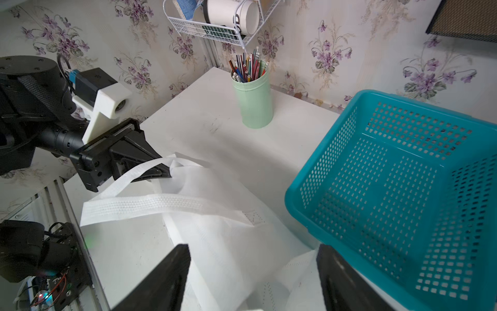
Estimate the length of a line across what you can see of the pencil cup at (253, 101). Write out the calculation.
Physical span ≈ 9.4 cm
Edges: (238, 105), (270, 97)
Span in the image = √((270 - 238)² + (105 - 97)²) = 33 px
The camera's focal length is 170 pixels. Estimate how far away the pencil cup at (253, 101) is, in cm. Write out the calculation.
Distance from the camera = focal length · physical span / span in the image = 170 · 9.4 / 33 = 48.4 cm
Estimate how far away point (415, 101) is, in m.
0.379
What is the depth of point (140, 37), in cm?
60.2
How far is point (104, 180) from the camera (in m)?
0.247
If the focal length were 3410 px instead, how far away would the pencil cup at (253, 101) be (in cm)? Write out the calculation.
Distance from the camera = focal length · physical span / span in the image = 3410 · 9.4 / 33 = 971.3 cm
